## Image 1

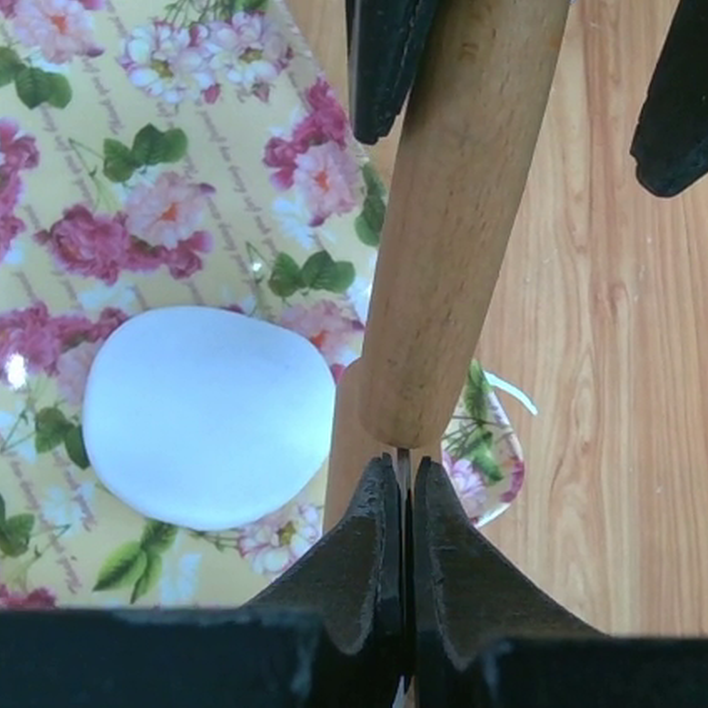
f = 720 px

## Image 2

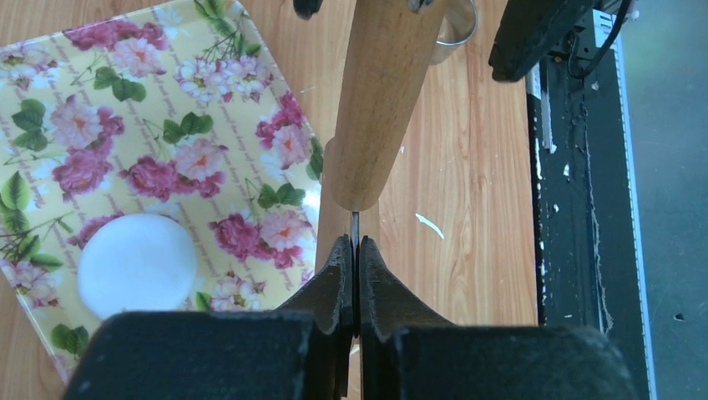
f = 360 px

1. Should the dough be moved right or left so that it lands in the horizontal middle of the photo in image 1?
Right.
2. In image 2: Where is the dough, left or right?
Left.
